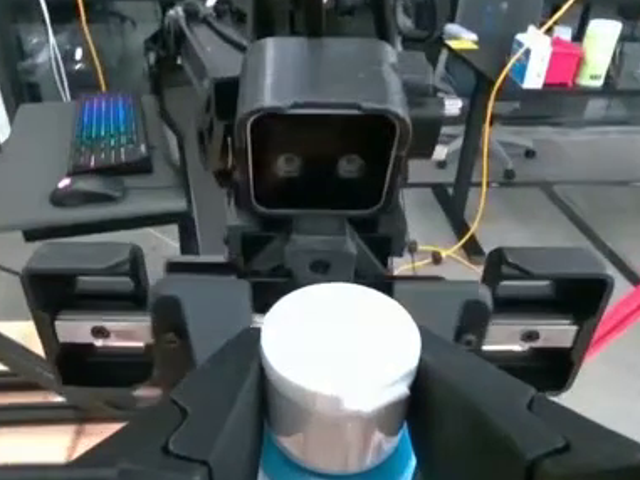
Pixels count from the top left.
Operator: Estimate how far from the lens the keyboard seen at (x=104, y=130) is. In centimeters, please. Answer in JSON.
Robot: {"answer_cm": 114.9}
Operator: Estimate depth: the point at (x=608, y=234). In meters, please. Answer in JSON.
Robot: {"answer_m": 2.723}
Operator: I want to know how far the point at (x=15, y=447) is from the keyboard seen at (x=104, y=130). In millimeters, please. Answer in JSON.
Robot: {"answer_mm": 744}
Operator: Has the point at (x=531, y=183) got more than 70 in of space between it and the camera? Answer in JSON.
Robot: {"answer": true}
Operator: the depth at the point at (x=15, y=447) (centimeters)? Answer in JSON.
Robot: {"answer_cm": 58.6}
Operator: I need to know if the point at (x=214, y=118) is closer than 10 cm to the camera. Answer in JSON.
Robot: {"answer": false}
